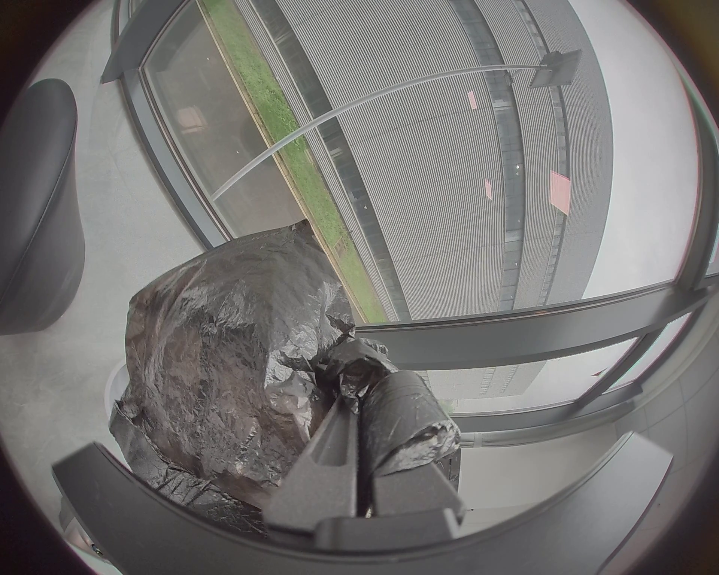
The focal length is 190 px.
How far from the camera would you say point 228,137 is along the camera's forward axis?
40.0 cm

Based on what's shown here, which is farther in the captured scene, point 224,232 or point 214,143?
point 224,232

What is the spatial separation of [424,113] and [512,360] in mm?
819

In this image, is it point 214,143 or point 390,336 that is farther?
point 390,336

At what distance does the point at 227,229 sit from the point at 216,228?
41mm

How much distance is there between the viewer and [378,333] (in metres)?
0.77

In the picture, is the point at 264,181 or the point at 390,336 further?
the point at 390,336

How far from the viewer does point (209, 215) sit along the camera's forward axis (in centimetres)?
56.2

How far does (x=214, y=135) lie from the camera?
1.240 ft

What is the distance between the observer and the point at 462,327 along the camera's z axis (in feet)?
2.06

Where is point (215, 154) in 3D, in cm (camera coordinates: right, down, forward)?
(-43.6, -40.7, 42.8)

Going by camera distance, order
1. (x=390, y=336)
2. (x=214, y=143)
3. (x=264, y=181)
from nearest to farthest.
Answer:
1. (x=214, y=143)
2. (x=264, y=181)
3. (x=390, y=336)

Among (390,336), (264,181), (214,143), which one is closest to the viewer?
(214,143)

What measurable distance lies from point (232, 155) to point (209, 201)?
0.657 ft

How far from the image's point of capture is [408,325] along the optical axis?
0.73 m

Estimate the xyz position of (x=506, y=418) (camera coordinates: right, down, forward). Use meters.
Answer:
(1.219, 1.081, 1.193)

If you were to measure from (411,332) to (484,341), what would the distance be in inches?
10.16

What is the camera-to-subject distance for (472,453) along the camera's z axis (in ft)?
4.51

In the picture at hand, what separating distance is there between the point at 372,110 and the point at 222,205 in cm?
58.5

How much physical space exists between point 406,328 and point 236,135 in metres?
0.86

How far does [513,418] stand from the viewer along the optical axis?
1.16m

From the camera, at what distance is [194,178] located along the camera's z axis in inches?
19.07

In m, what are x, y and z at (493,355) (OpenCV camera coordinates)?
(0.412, 0.205, 0.515)
